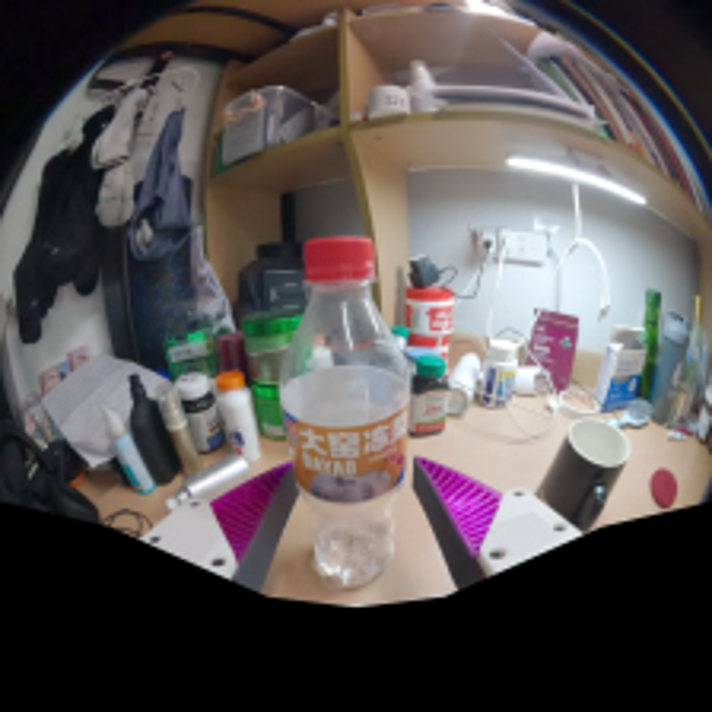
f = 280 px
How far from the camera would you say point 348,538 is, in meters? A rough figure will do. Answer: Roughly 0.14 meters.
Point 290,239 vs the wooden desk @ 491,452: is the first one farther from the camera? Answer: yes
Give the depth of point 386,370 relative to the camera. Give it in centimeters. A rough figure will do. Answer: Point 386,370 sits about 11 centimeters away.
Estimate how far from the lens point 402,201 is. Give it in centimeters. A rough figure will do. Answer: Approximately 54 centimeters.
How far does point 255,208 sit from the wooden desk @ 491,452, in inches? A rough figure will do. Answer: About 30 inches apart.
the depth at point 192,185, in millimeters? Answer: Its depth is about 421 millimeters.
